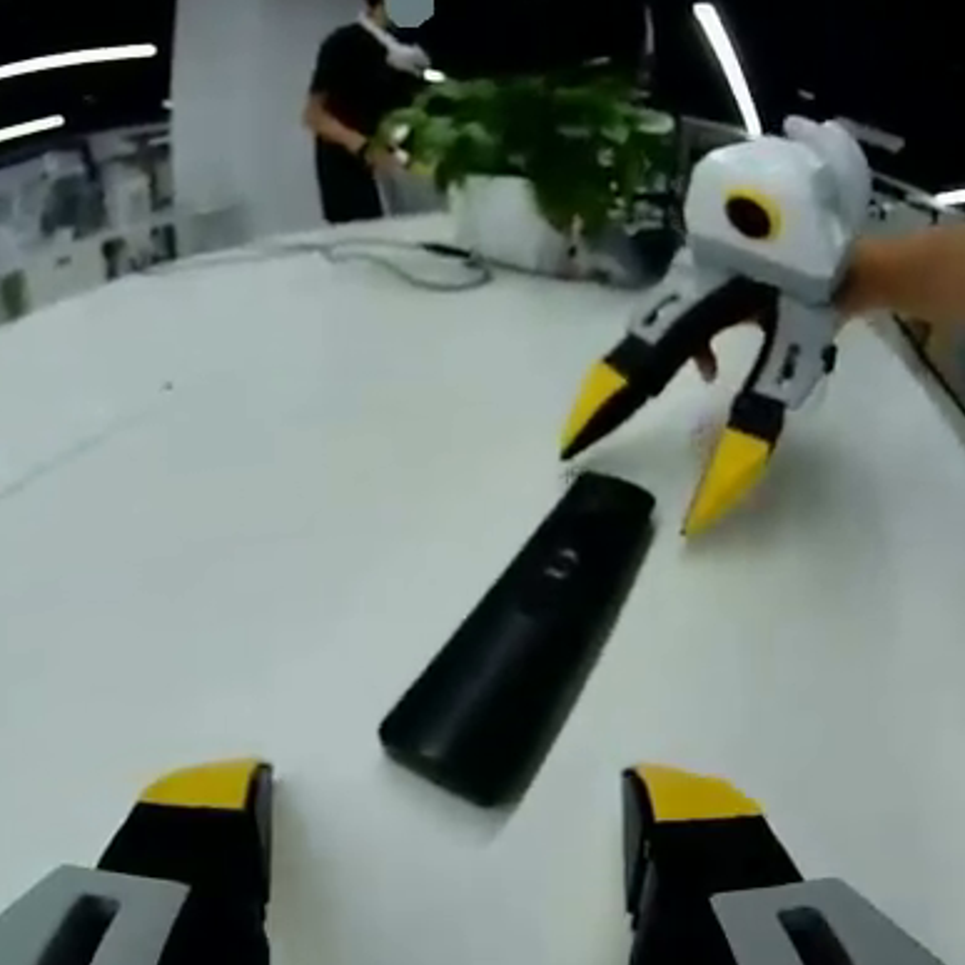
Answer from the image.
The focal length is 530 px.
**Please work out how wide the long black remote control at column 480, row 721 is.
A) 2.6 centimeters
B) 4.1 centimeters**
B

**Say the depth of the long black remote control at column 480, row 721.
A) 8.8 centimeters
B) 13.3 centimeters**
B

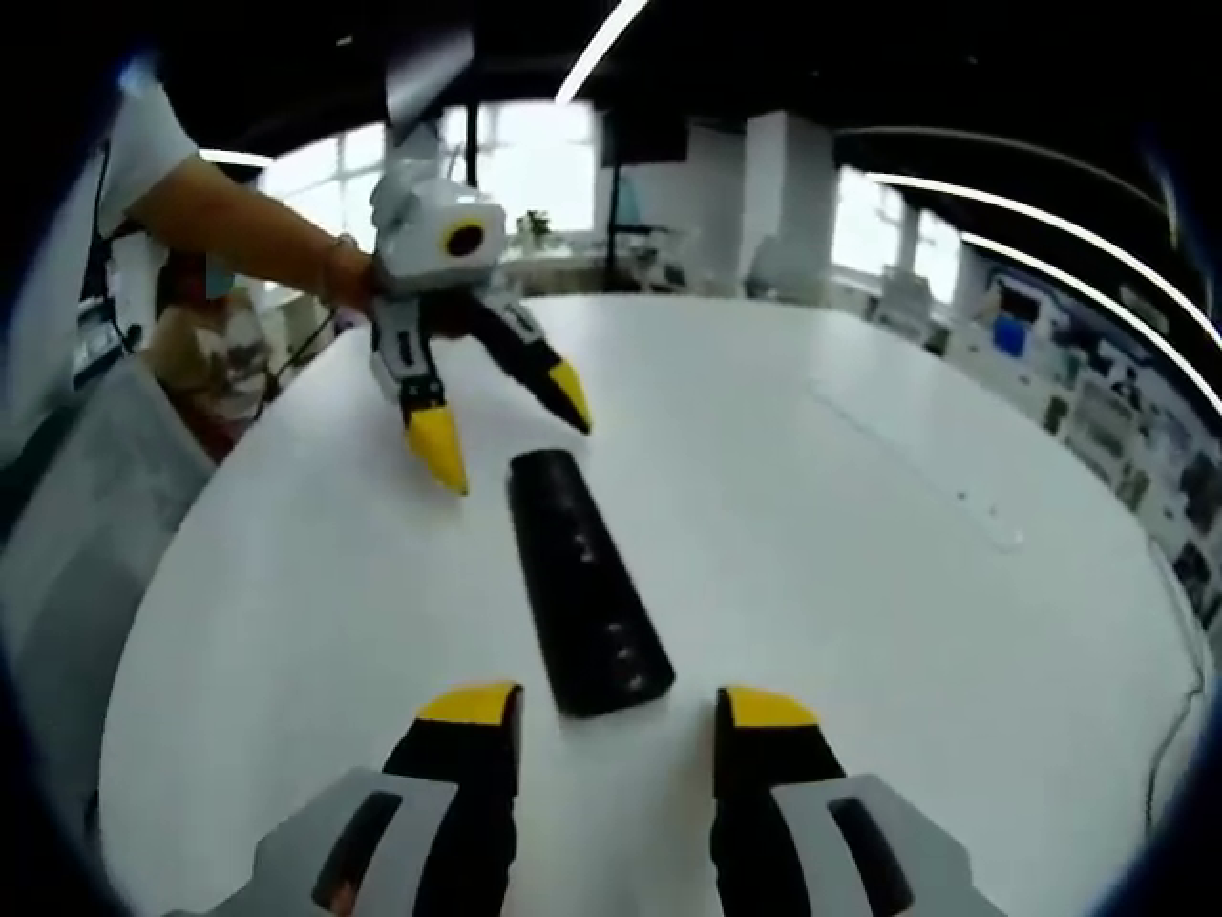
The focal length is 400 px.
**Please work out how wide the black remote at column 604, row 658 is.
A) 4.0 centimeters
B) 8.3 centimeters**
A

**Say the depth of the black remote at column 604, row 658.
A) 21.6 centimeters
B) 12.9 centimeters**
B

